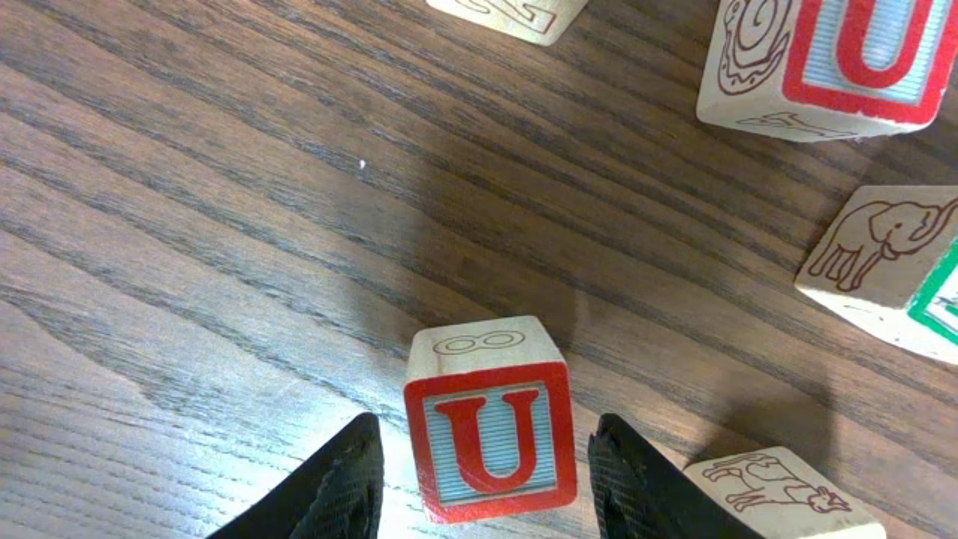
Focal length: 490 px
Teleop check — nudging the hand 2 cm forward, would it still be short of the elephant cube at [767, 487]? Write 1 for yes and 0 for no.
0
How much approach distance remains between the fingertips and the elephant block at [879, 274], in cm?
Roughly 1.9 cm
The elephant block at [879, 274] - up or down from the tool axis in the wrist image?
Up
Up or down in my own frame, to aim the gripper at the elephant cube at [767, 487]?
Down
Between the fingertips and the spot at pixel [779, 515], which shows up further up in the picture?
The fingertips
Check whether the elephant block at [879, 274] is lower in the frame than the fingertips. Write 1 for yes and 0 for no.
0
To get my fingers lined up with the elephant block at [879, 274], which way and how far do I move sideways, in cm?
8.3 cm to the right
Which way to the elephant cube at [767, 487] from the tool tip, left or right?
Right
